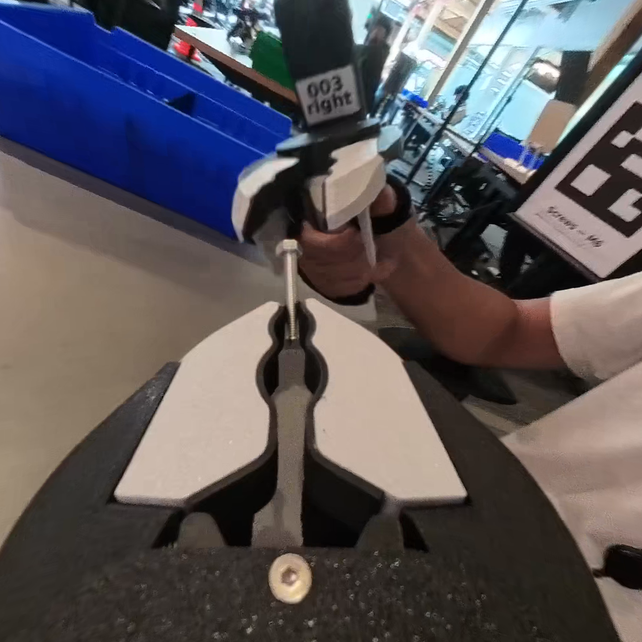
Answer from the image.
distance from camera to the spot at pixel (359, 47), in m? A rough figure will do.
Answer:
Approximately 2.62m
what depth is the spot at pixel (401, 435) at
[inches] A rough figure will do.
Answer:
Approximately 3in
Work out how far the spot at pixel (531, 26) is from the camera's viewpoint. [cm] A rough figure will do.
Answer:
Approximately 529cm
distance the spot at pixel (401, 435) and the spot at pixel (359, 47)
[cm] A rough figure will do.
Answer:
Approximately 322cm
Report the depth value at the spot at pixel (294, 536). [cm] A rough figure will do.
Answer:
Approximately 20cm
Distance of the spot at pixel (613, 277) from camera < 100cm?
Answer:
Yep
